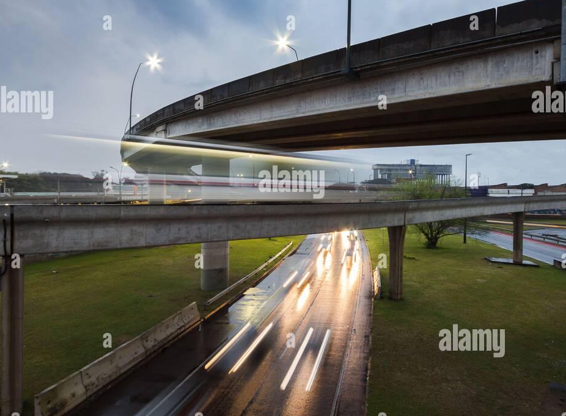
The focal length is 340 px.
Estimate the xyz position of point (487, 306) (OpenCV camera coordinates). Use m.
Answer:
(11.54, 5.57, 18.58)

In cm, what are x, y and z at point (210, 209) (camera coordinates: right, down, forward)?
(-240, 4, 1128)

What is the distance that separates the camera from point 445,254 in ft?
117

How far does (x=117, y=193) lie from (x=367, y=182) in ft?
49.5

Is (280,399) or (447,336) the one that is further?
(447,336)

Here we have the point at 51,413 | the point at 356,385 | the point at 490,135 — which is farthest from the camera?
the point at 490,135

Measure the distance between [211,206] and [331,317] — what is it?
9.21 meters

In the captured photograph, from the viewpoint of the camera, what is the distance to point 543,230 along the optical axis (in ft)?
205

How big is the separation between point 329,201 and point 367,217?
8.43 feet

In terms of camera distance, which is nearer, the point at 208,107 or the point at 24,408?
the point at 24,408

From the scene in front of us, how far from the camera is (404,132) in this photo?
14.2 metres

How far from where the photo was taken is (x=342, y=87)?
11.1m

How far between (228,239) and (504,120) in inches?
407

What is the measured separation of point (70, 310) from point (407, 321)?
1698cm

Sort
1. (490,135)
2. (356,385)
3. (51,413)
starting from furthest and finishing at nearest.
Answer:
(490,135) > (356,385) > (51,413)

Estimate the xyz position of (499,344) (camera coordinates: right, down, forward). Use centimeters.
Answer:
(901, 568, 1366)

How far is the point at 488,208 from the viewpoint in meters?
29.6

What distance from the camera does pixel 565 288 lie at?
22.6 metres

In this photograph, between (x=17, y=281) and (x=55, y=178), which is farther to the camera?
(x=55, y=178)

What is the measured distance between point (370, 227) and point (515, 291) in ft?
41.2

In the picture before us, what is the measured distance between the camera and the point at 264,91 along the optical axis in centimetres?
1272

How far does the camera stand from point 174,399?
9849 mm

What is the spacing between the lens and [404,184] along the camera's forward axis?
127ft
